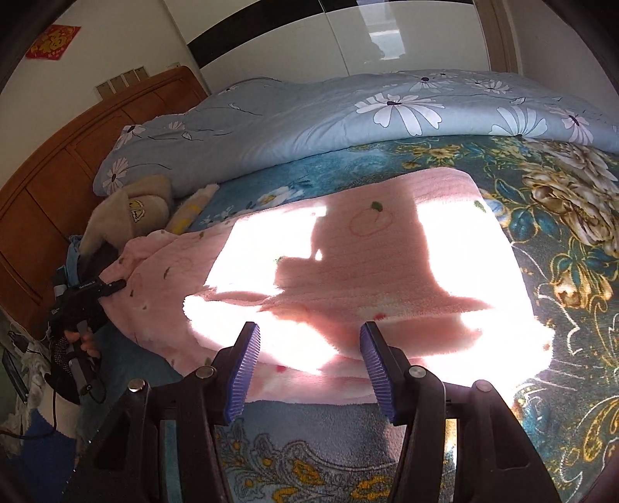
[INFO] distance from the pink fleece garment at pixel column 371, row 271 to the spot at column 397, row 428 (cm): 11.3
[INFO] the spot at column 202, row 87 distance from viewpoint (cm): 117.4
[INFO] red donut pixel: Not in frame
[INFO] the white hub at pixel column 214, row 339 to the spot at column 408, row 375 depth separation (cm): No white hub in view
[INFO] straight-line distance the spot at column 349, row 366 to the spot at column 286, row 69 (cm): 176.6
